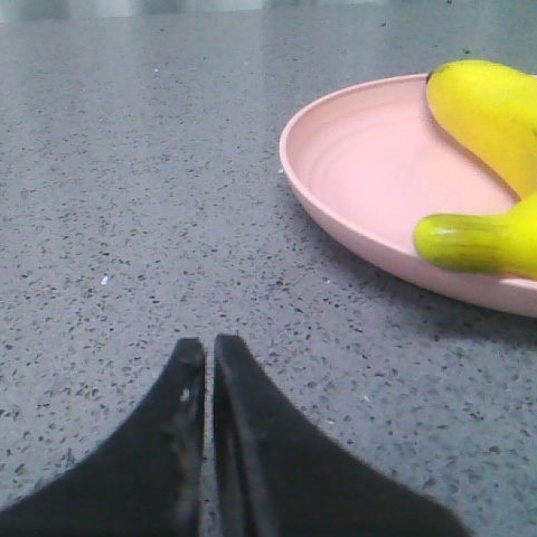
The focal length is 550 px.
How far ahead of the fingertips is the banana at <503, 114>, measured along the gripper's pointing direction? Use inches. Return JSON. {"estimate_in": 5.9}
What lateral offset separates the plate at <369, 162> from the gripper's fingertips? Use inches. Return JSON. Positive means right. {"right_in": 3.5}
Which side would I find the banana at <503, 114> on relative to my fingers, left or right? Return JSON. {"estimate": "right"}
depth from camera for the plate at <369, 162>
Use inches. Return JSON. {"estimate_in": 11.3}
